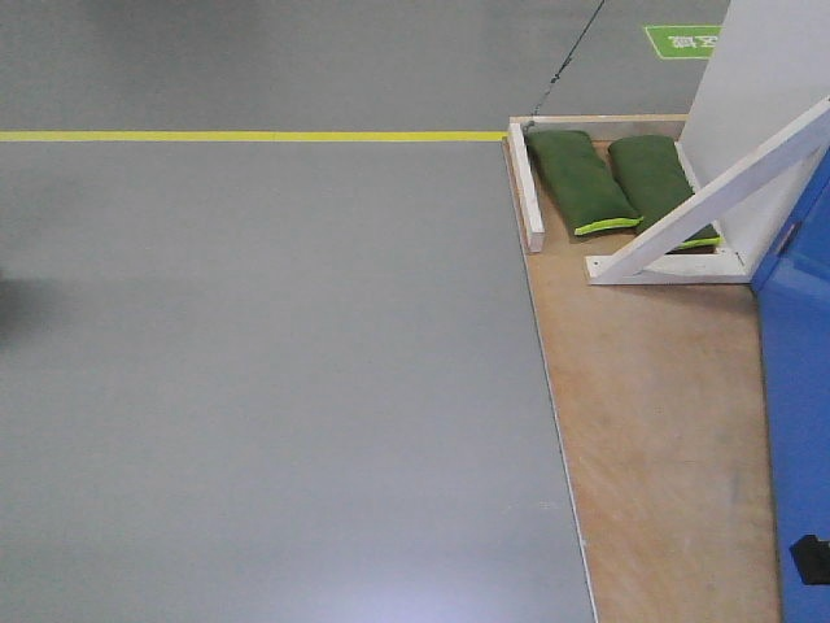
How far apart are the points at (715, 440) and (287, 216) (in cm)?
129.2
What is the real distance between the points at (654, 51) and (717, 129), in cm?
91.1
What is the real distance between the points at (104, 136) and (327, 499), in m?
1.596
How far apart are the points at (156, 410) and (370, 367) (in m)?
0.517
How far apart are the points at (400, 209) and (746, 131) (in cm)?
95.2
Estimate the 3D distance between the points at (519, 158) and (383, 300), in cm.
64.6
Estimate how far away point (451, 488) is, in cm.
135.4
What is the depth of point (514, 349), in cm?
158.3
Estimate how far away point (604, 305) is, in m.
1.655
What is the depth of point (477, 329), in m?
1.630
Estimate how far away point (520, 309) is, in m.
1.668
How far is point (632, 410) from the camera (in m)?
1.468
